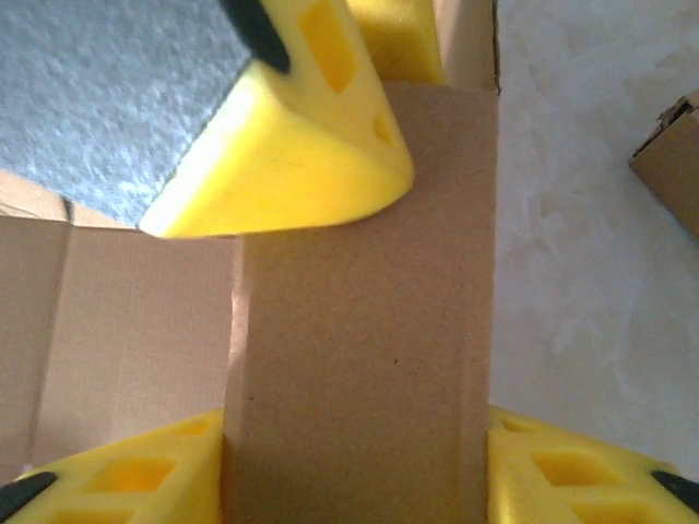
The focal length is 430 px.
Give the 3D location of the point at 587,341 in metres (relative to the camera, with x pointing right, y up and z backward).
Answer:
(0.118, -0.037, -0.213)

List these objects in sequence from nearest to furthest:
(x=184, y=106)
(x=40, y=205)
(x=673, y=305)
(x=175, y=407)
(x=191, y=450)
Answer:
(x=184, y=106) → (x=191, y=450) → (x=673, y=305) → (x=175, y=407) → (x=40, y=205)

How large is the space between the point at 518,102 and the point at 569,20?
56 millimetres

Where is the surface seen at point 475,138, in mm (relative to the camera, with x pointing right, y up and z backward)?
(23, 23, -77)

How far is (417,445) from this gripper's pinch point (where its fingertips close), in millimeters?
23

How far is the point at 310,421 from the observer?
0.244 ft

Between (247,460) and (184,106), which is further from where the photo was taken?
(247,460)

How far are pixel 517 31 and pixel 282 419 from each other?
0.837 ft

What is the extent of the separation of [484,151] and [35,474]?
0.293 feet

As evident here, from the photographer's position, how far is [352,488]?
73mm

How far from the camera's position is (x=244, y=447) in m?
0.074

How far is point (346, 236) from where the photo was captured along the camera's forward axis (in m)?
0.076

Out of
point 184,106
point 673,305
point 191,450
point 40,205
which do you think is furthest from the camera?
point 40,205

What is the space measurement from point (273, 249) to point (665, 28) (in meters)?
0.270

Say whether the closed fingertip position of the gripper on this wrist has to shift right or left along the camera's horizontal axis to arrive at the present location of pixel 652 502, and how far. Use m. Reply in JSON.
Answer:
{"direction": "right", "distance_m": 0.040}

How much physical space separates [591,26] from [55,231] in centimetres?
34.0

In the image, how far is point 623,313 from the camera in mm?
212

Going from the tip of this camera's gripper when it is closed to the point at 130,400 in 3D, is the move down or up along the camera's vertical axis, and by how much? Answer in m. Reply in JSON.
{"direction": "down", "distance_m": 0.041}

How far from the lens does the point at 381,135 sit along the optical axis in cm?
6.0

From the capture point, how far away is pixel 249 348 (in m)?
0.075

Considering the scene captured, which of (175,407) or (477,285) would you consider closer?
(477,285)

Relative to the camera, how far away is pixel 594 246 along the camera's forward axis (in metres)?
0.219

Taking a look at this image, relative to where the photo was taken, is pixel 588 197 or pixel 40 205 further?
pixel 40 205

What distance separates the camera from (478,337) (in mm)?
75

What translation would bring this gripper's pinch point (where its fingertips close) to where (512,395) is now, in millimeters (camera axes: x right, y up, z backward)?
(81, -29, -121)

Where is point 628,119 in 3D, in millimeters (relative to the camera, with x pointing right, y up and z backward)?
(148, 78, -225)
